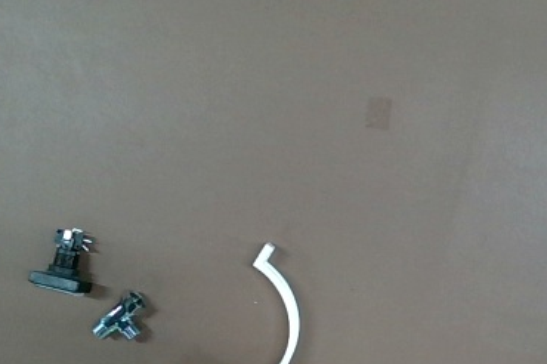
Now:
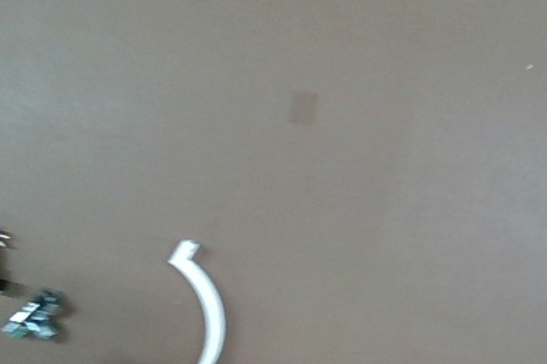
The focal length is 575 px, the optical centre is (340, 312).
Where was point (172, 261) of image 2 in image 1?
[250, 263]
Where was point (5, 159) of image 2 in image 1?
[88, 166]
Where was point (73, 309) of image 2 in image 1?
[156, 310]
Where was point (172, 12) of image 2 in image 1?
[250, 21]
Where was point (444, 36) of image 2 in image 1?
[516, 40]
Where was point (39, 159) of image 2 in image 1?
[121, 166]
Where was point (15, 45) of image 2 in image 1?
[97, 55]
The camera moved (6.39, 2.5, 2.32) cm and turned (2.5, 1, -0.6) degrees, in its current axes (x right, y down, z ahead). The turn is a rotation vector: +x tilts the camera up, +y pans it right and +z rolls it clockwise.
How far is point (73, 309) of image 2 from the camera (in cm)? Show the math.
Match in image 1: (156, 310)
Lens distortion: small
Corrected for the turn = (156, 310) rotated by (-2.5, -1, 0.6) degrees = (145, 333)
Disparity in x = 145 − 73 = 72 px
Pixels from centre = 145 − 340 = -195 px
Depth = (focal length × move right − pixels from centre × move ahead) / disparity = (575 × 6.39 − (-195) × 2.32) / 72 = (3674.25 − (-452.4)) / 72 = 4126.65 / 72 = 57.3 cm
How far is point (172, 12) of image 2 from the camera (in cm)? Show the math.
Match in image 1: (250, 21)
Lens distortion: small
Corrected for the turn = (250, 21) rotated by (-2.5, -1, 0.6) degrees = (245, 50)
Disparity in x = 245 − 172 = 73 px
Pixels from centre = 245 − 340 = -95 px
Depth = (focal length × move right − pixels from centre × move ahead) / disparity = (575 × 6.39 − (-95) × 2.32) / 73 = (3674.25 − (-220.4)) / 73 = 3894.65 / 73 = 53.4 cm
